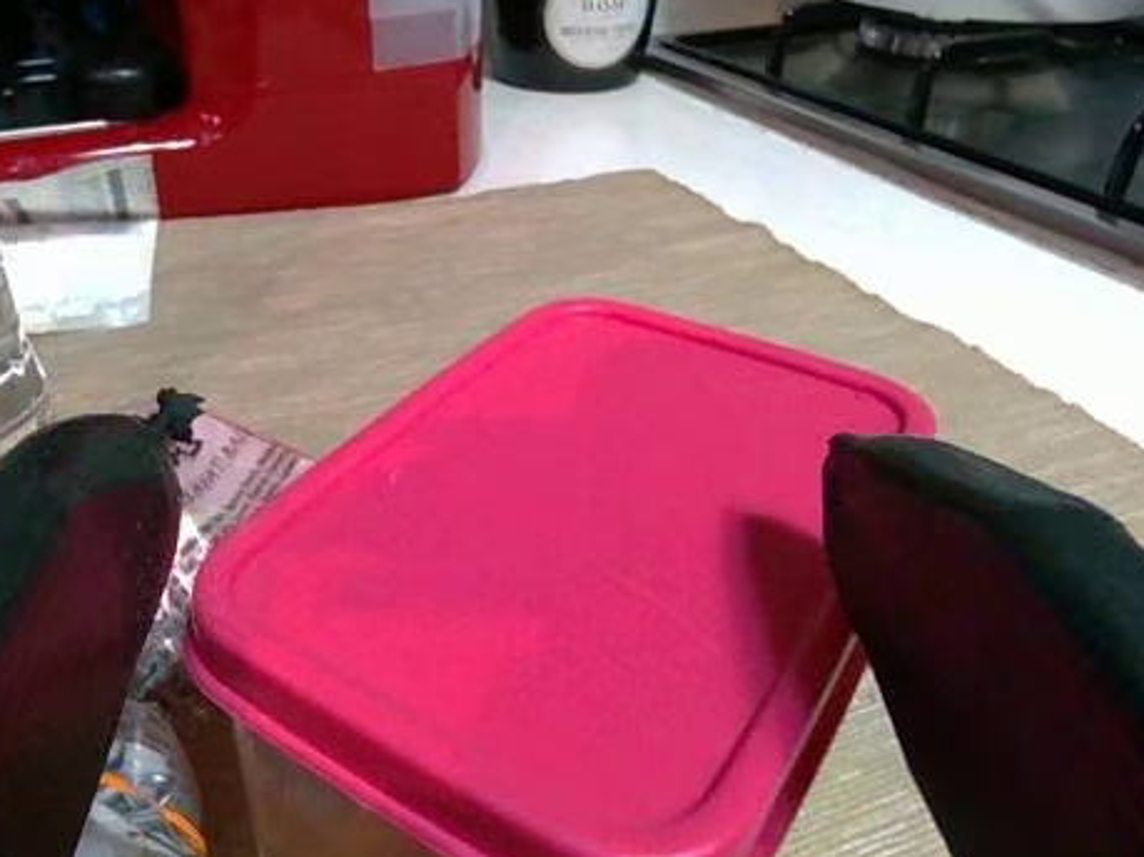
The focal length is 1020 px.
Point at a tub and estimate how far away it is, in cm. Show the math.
Position in the image: (557, 591)
Edge pixels: (210, 553), (834, 737)
Size in pixels = √((834 − 210)² + (737 − 553)²) = 651 px
Actual size ≈ 6.5 cm
Distance from the camera = focal length × actual size / size in pixels = 1020 × 6.5 / 651 = 10.2 cm
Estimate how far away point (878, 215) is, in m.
0.385
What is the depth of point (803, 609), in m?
0.102
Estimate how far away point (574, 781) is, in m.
0.085
